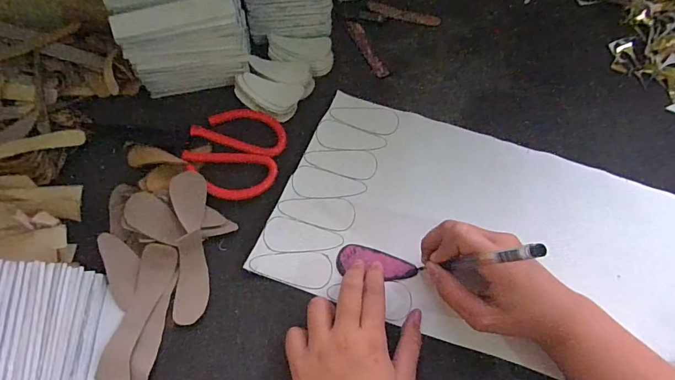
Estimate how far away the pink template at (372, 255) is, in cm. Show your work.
Endpoints: (336, 258), (418, 268)
Actual size ≈ 7.4 cm
Apparent size = sqrt((418 - 336)^2 + (268 - 258)^2) = 83 px
Focal length ≈ 390 px
Depth = focal length * actual size / apparent size = 390 * 7.4 / 83 = 34.8 cm
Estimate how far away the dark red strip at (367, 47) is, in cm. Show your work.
Endpoints: (349, 20), (384, 78)
Actual size ≈ 7.7 cm
Apparent size = sqrt((384 - 349)^2 + (78 - 20)^2) = 68 px
Depth = focal length * actual size / apparent size = 390 * 7.7 / 68 = 44.2 cm
